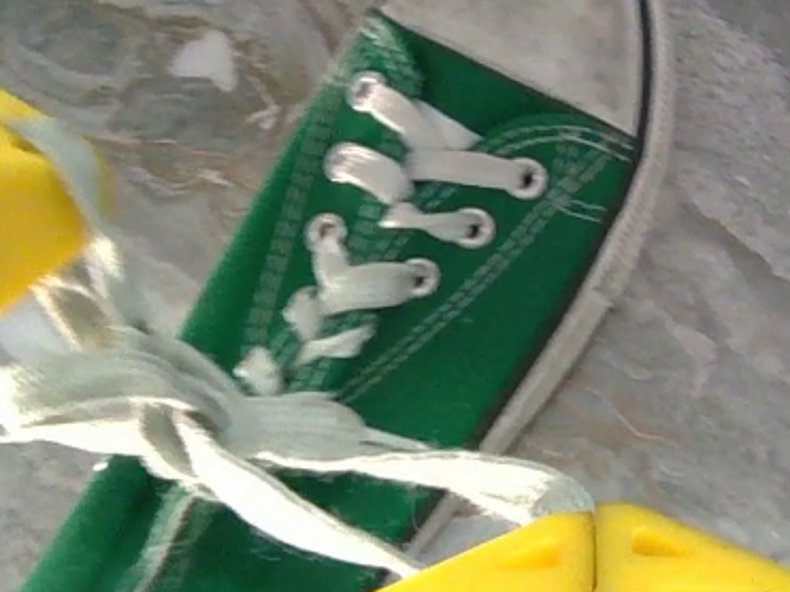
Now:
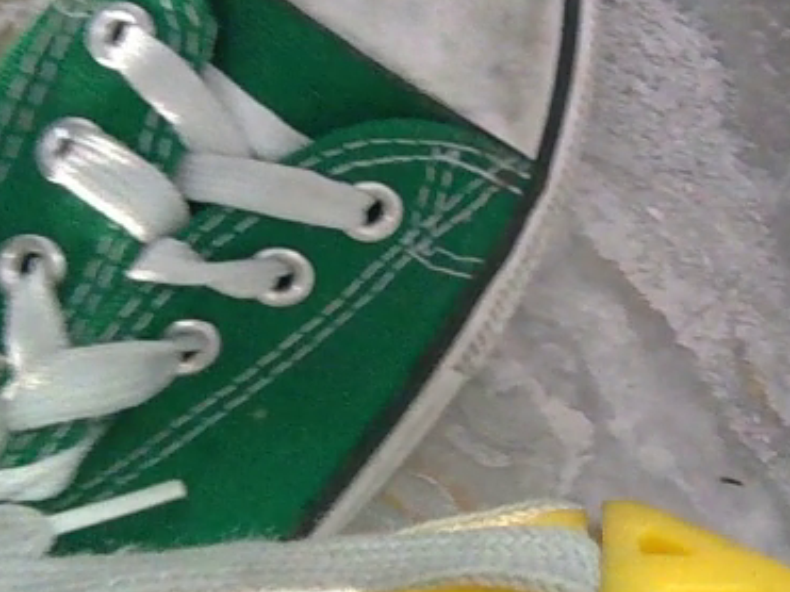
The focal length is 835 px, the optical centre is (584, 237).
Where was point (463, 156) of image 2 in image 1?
[582, 135]
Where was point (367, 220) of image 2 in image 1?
[523, 184]
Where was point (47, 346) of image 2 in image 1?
[340, 267]
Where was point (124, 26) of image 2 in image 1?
[369, 84]
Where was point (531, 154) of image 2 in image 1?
[631, 132]
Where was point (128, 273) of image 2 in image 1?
[381, 223]
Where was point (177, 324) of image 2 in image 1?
[411, 260]
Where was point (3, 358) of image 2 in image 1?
[316, 282]
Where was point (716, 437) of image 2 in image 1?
out of view
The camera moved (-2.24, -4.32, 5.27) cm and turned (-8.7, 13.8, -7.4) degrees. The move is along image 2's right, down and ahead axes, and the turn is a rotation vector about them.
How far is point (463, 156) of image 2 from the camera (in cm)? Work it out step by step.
Match in image 1: (582, 135)
Lens distortion: small
With the camera's turn undone = (582, 135) rotated by (8.7, -13.8, 7.4) degrees = (396, -15)
Shift in y = -15 - 156 = -171 px
Pixels from centre = -15 - 237 = -252 px
Depth = (focal length · move down - pixels from centre · move ahead) / shift = (835 · (-4.32) - (-252) · 5.27) / (-171) = (-3607.2 - (-1328.04)) / (-171) = -2279.16 / (-171) = 13.3 cm
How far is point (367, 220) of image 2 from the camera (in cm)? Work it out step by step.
Match in image 1: (523, 184)
Lens distortion: small
With the camera's turn undone = (523, 184) rotated by (8.7, -13.8, 7.4) degrees = (326, 27)
Shift in y = 27 - 220 = -193 px
Pixels from centre = 27 - 237 = -210 px
Depth = (focal length · move down - pixels from centre · move ahead) / shift = (835 · (-4.32) - (-210) · 5.27) / (-193) = (-3607.2 - (-1106.7)) / (-193) = -2500.5 / (-193) = 13.0 cm
